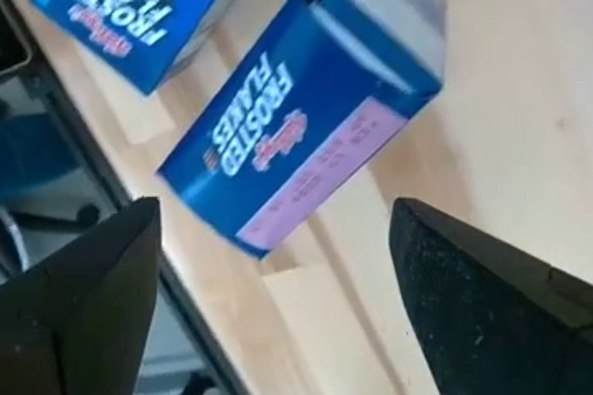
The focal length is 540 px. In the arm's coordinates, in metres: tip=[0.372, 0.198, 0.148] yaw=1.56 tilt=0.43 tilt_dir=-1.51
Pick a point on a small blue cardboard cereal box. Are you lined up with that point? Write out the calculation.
Small blue cardboard cereal box: at (339, 75)
Going straight down, the gripper lands at: (307, 177)
Offset right in the image ≈ 0.006 m
Offset up in the image ≈ 0.026 m
Image right, in the arm's axes = (cos(yaw), sin(yaw)) = (cos(1.56), sin(1.56)) = (0.011, 1.000)
Image up, in the arm's axes = (-sin(yaw), cos(yaw)) = (-1.000, 0.011)
Move = offset right × image right + offset up × image up = 0.006 × (0.011, 1.000) + 0.026 × (-1.000, 0.011) = (-0.026, 0.006) m
Target = tip + move = (0.372, 0.198) + (-0.026, 0.006) = (0.346, 0.204) m
Length of the move = √((-0.026)² + 0.006²) = 0.027 m
Lined up (within 0.02 m)? 0.027 ≥ 0.02, so no
